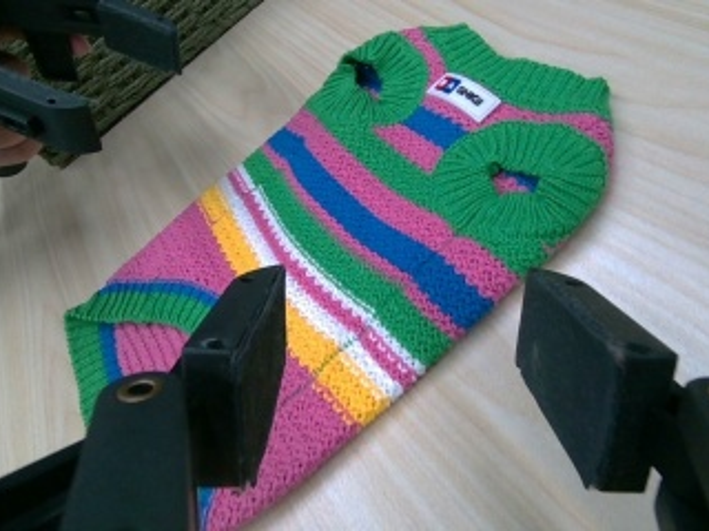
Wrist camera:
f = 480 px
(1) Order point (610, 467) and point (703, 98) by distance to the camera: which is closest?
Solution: Point (610, 467).
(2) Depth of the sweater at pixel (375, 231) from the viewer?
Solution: Depth: 0.205 m.
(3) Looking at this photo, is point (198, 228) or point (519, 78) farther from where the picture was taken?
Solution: Point (198, 228).
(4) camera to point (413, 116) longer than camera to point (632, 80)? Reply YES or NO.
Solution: YES
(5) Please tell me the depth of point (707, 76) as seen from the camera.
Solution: 0.188 m from the camera.
